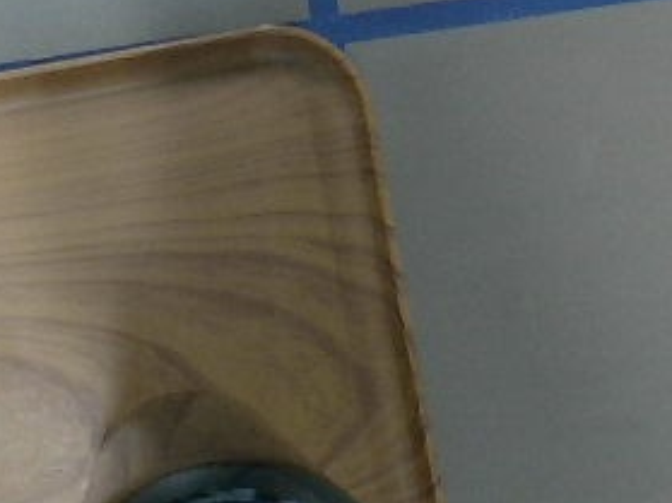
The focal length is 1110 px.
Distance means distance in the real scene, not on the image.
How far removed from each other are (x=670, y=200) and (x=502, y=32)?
0.274ft

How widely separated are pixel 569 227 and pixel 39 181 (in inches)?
7.24

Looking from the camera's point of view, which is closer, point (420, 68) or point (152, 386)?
point (152, 386)

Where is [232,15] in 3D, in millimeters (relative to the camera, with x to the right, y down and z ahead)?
(-36, -81, 385)

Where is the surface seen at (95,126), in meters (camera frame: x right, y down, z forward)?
(-0.081, -0.043, 0.373)

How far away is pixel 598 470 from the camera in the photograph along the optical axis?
40.1 centimetres

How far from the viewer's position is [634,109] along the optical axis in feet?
1.342

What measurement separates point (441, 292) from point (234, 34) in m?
0.113

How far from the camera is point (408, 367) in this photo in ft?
1.269

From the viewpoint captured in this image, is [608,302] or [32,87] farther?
[608,302]

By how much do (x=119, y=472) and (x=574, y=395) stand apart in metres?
0.205

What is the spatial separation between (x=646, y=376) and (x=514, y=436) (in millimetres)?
51

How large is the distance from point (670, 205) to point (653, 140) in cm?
2.4

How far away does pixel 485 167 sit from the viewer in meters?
0.398

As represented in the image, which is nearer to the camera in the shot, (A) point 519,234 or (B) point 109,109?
(B) point 109,109

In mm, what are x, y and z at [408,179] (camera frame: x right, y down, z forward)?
(24, -25, 393)

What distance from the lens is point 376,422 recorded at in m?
0.384

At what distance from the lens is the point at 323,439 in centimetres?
38.1

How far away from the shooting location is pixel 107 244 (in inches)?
14.63

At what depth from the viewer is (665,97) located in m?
0.411

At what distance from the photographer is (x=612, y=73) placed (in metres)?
0.408
